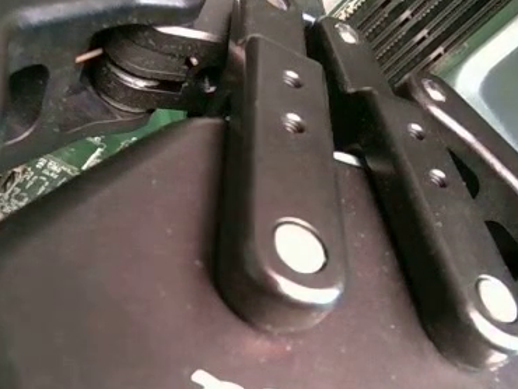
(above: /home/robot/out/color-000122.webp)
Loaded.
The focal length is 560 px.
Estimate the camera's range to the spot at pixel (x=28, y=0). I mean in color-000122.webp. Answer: The depth is 9.0 centimetres.
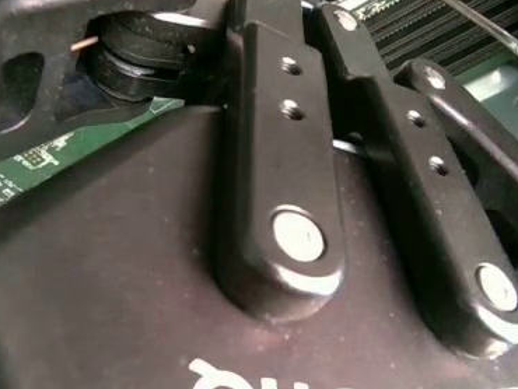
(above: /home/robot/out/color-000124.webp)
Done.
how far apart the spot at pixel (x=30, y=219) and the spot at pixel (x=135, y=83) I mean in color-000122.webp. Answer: About 5.9 centimetres apart.
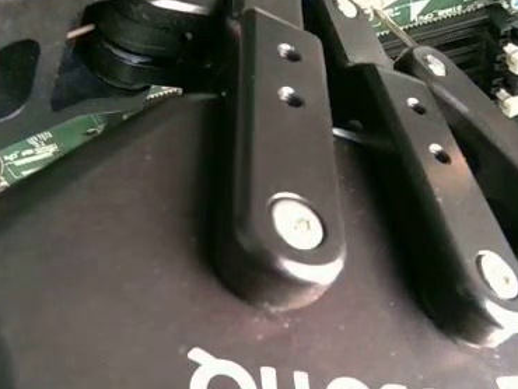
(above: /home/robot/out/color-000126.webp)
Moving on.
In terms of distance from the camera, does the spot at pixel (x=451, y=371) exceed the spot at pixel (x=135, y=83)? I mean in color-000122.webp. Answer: nope
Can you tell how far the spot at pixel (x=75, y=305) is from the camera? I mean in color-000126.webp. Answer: Depth: 6.1 centimetres.
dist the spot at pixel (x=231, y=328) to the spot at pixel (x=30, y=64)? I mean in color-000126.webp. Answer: That's roughly 6.8 centimetres.
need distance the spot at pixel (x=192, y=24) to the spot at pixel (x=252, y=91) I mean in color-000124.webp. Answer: The distance is about 3.7 centimetres.
